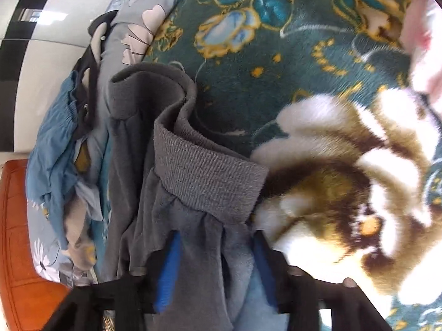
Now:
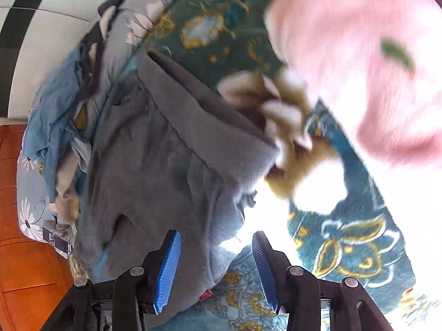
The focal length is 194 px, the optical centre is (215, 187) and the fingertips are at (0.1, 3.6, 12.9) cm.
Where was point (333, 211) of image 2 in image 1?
[436, 299]
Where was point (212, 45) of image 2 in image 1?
[249, 51]
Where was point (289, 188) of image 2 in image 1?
[396, 283]
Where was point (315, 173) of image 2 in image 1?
[427, 257]
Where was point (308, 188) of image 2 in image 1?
[416, 278]
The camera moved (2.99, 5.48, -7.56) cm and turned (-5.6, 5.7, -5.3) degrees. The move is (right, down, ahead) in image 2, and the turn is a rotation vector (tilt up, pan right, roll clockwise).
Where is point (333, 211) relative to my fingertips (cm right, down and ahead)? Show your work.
In image 1: (436, 299)
Lens distortion: too large to triangulate
Depth by eye ≈ 13.3 cm
Right of the camera ≈ 9.4 cm
Down from the camera ≈ 1.9 cm
Offset = (right, down, depth) - fingertips = (9.4, 1.9, 13.3) - (0.1, 3.6, 12.9) = (9.3, -1.7, 0.4) cm
Would the fingertips close on that exact spot? no
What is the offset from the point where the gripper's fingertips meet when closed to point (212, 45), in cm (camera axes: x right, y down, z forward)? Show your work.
In image 1: (249, 51)
Lens distortion: too large to triangulate
Depth by eye ≈ 19.4 cm
Right of the camera ≈ -0.4 cm
Down from the camera ≈ -17.8 cm
Offset = (right, down, depth) - fingertips = (-0.4, -17.8, 19.4) - (0.1, 3.6, 12.9) = (-0.5, -21.4, 6.5) cm
Would the fingertips close on that exact spot? no
